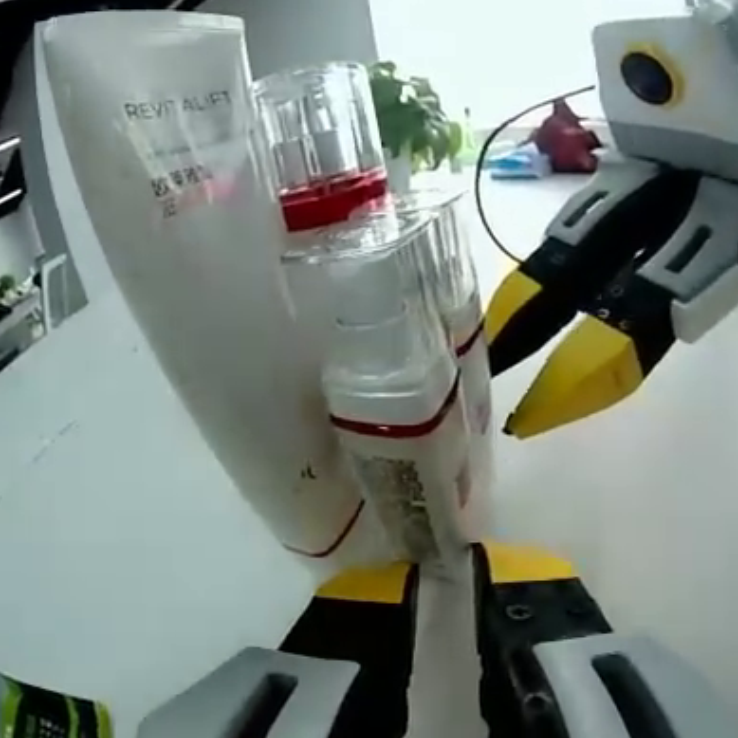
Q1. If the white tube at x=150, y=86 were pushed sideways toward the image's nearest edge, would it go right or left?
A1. left

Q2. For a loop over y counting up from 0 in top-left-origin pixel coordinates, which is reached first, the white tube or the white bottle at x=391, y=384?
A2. the white tube

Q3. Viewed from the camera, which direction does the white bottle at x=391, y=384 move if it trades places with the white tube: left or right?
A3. left

